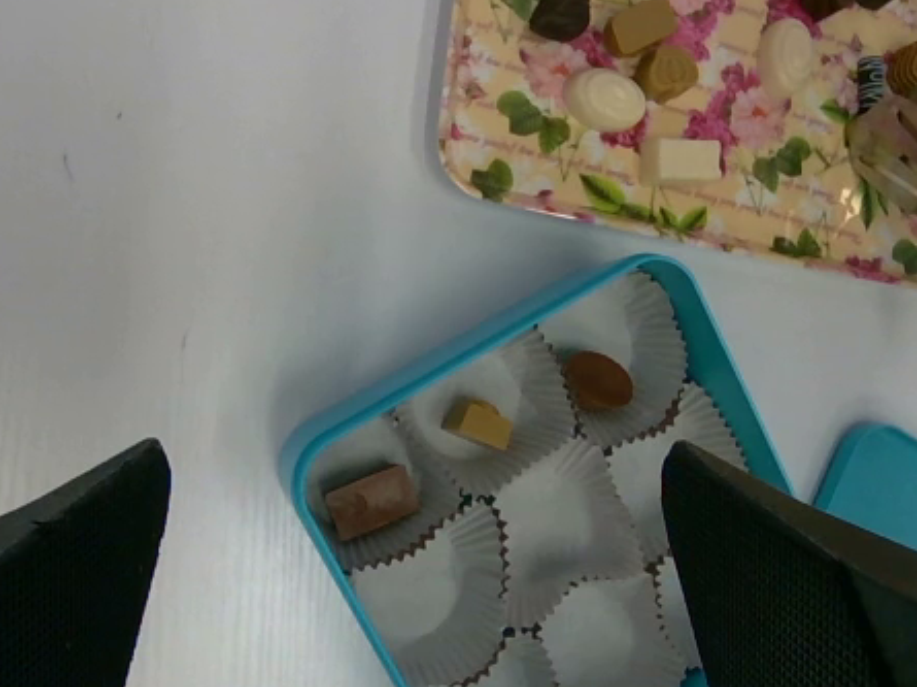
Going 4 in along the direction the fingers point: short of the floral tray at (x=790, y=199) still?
Yes

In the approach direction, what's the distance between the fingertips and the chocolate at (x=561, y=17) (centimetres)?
The chocolate at (x=561, y=17) is 26.3 cm ahead.

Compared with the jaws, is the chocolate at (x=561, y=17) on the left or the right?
From what I can see, right.

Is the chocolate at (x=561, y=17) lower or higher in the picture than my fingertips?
In the picture, the chocolate at (x=561, y=17) appears higher than the fingertips.

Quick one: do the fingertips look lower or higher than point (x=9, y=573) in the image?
In the image, the fingertips appear higher than point (x=9, y=573).

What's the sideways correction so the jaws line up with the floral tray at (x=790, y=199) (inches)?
Just about 7.3 in right.

